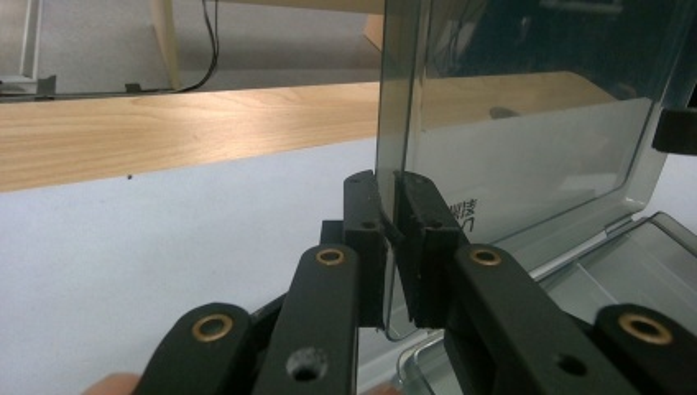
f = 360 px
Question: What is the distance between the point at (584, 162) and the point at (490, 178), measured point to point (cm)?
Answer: Measured in 3D, the distance from the point at (584, 162) to the point at (490, 178) is 7.7cm.

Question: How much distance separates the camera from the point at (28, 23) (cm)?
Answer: The point at (28, 23) sits 143.0cm from the camera.

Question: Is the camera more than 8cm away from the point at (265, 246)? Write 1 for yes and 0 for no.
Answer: 1

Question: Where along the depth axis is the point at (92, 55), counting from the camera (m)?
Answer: The point at (92, 55) lies at roughly 1.403m from the camera.

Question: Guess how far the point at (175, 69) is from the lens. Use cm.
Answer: Along the camera's viewing axis, the point at (175, 69) is 137.3cm out.

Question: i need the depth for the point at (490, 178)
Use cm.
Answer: The point at (490, 178) lies at roughly 16.2cm from the camera.

